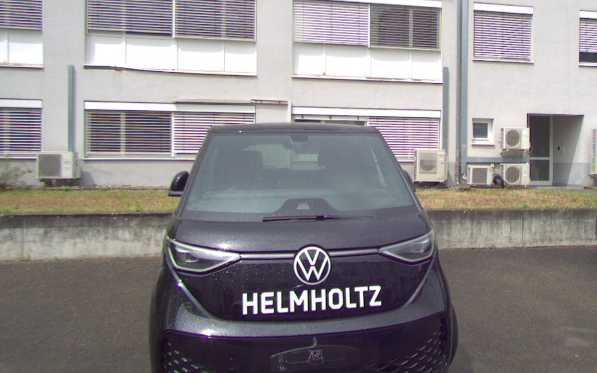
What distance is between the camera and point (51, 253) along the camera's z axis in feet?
26.4

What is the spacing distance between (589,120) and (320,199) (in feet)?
45.9

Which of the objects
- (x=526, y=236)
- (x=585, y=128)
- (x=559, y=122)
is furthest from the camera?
(x=559, y=122)

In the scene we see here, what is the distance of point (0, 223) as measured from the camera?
26.2 ft

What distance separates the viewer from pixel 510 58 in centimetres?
1388

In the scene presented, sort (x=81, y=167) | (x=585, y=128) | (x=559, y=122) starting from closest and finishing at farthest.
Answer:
(x=81, y=167), (x=585, y=128), (x=559, y=122)

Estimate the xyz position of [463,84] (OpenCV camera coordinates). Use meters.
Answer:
(4.76, -2.82, 13.78)

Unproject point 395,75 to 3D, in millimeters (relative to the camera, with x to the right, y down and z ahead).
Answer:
(2786, -3046, 13871)

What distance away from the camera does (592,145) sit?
14.1 meters

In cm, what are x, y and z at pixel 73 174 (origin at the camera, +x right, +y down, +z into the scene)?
(-542, -30, 1292)

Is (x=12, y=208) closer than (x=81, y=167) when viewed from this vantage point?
Yes

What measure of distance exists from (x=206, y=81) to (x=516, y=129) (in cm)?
868

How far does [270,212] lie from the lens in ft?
10.6

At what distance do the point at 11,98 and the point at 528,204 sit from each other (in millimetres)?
12338

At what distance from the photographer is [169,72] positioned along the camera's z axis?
13347mm

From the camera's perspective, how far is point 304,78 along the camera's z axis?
1356 centimetres

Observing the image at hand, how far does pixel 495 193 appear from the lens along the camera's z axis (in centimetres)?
1156

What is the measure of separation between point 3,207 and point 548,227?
9.33 m

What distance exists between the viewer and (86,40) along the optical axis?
1338cm

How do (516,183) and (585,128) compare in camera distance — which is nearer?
(516,183)

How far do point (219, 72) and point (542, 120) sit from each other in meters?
11.1

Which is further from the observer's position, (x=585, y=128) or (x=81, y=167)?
(x=585, y=128)

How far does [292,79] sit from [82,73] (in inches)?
208
